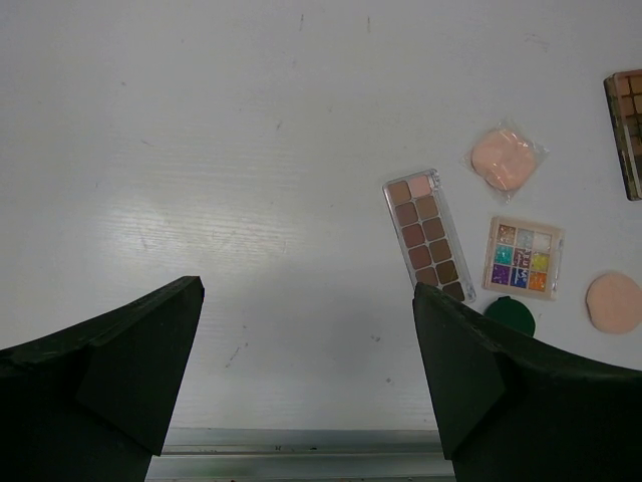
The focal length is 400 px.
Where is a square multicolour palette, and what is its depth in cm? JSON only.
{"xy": [525, 250], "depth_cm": 37.9}
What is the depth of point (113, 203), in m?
0.34
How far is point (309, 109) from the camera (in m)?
0.36
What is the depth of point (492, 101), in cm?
38.5
